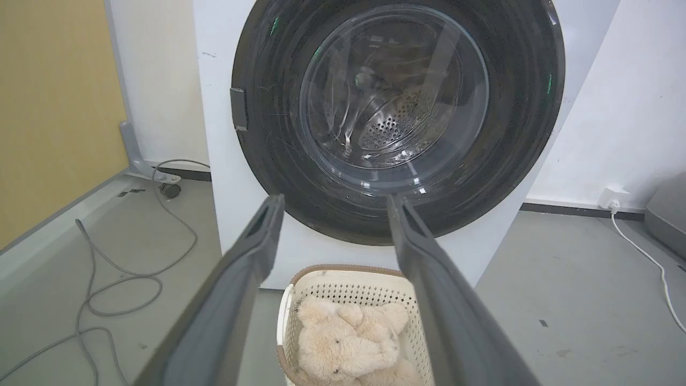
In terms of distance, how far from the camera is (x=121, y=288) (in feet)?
2.005

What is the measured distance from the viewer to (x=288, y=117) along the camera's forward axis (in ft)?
1.392

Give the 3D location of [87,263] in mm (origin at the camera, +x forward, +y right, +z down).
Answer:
(660, -676, 207)

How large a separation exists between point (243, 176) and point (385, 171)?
27.3 cm

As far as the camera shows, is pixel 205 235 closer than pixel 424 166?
No

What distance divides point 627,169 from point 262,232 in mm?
1619

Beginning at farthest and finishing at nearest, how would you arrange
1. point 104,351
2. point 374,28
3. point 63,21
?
point 63,21, point 104,351, point 374,28

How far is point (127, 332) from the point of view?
20.77 inches

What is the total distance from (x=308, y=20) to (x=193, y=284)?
64.5cm

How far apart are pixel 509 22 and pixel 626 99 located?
1043 mm

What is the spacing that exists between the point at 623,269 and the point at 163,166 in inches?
69.75

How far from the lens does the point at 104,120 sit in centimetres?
82.0

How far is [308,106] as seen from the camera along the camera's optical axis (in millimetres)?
442

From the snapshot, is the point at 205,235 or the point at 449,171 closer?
the point at 449,171

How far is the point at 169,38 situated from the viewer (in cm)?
82.4

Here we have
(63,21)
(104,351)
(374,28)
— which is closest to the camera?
(374,28)

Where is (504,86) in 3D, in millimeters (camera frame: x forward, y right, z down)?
(399, 250, -153)

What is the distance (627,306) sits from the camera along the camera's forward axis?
73.6cm

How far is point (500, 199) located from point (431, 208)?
4.89 inches

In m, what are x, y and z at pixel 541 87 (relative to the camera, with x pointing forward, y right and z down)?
(0.373, 0.291, -0.143)

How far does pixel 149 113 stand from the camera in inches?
37.13

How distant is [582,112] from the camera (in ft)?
3.128
